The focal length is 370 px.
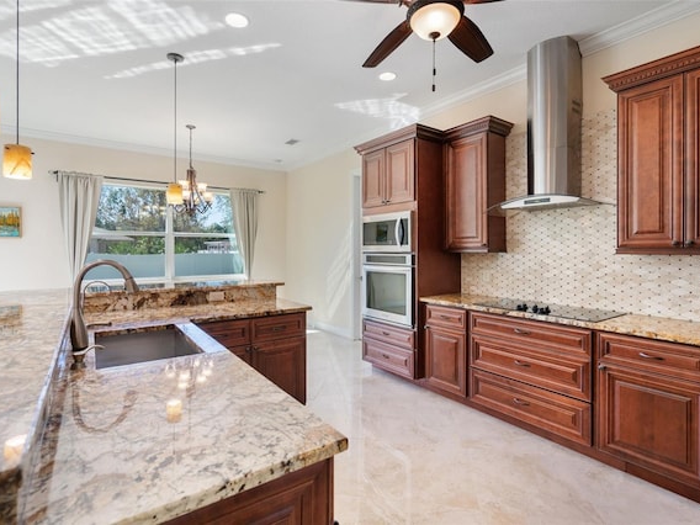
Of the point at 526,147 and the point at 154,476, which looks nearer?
the point at 154,476

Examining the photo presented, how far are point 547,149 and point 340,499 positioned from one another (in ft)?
9.38

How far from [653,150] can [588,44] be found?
1.18 m

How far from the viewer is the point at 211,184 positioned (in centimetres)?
627

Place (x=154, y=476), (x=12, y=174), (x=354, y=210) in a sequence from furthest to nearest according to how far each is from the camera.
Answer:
(x=354, y=210)
(x=12, y=174)
(x=154, y=476)

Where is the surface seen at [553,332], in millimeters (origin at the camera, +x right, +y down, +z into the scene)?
(1409, 481, 2583)

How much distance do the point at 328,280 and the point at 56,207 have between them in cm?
395

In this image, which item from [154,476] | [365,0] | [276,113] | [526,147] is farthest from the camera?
[276,113]

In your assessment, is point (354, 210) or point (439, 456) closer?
point (439, 456)

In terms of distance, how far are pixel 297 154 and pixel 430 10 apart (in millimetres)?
4700

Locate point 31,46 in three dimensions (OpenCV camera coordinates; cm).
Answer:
(-254, -172, 290)

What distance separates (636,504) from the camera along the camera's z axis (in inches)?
79.3

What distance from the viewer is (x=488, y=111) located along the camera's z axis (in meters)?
3.66

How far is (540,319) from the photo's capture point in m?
2.65

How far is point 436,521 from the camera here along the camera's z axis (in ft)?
6.17

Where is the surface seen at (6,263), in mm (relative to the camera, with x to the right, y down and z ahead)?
(-4424, 7, 4690)

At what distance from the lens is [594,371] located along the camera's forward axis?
7.84 feet

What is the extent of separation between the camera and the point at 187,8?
8.27ft

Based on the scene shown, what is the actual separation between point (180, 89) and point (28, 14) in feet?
4.26

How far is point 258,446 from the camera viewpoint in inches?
34.4

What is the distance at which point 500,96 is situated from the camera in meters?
3.55

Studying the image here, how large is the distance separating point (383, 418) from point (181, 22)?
3382mm

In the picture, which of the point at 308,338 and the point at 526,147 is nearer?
the point at 526,147
